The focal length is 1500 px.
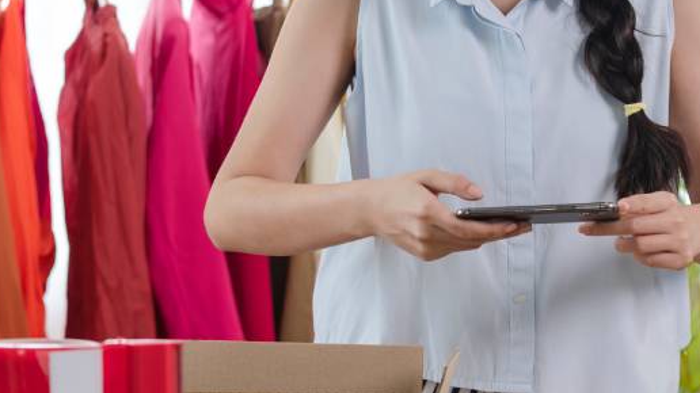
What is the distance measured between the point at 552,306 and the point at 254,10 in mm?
1748

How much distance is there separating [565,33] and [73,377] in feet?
2.84

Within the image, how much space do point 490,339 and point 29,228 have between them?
1661mm

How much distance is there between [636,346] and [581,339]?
2.6 inches

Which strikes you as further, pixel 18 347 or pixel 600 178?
pixel 600 178

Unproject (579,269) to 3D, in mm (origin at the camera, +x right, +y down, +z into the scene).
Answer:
(260, 82, 1685)

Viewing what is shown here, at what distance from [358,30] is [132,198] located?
1451 millimetres

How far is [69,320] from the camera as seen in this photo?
124 inches

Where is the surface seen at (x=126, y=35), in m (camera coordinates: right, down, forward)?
(-0.51, -0.37, 3.50)

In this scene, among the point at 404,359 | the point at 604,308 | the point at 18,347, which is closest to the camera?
the point at 18,347

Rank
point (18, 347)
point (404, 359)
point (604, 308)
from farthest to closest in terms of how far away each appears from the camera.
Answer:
point (604, 308), point (404, 359), point (18, 347)

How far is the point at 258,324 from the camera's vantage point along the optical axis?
321 cm

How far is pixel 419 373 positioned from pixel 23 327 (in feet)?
6.35

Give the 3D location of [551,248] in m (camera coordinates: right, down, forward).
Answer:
(0.23, 0.06, 1.69)

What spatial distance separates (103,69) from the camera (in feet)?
10.1

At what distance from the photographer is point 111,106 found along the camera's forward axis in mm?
3081

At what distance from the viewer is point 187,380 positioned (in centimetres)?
126

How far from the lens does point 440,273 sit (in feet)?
5.55

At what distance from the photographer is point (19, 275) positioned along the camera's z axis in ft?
10.1

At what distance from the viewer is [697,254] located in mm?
1609

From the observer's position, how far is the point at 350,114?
5.84ft

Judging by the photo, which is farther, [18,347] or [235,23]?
[235,23]

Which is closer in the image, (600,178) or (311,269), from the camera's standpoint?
(600,178)
